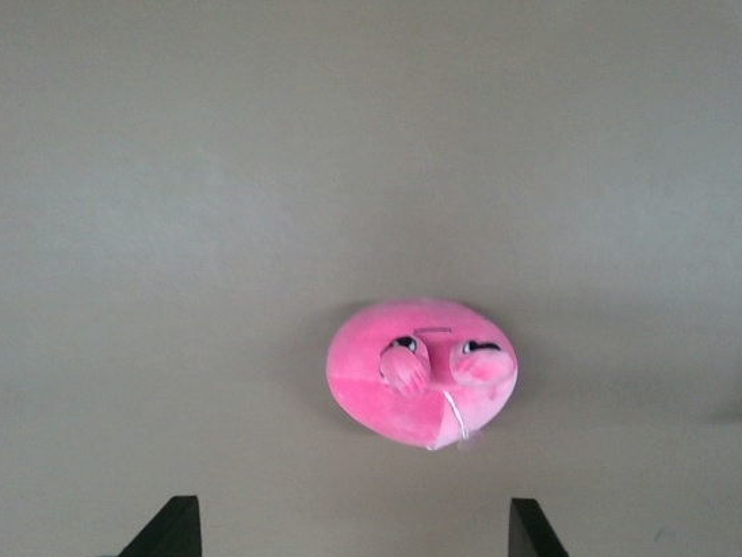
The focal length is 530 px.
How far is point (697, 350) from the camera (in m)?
0.627
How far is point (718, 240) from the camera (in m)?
0.610
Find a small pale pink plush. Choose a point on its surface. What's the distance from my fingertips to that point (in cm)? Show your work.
Where the fingertips would meet: pixel (354, 529), depth ≈ 16.4 cm
Small pale pink plush: pixel (420, 369), depth ≈ 41.9 cm
Ahead = object depth - fingertip depth = 41.9 - 16.4 = 25.5 cm
Right of the fingertips ≈ 3.7 cm
Down from the fingertips ≈ -3.2 cm
Distance = √(ahead² + right² + down²) = √(25.5² + 3.7² + (-3.2)²) = 26.0 cm
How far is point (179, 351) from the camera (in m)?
0.600
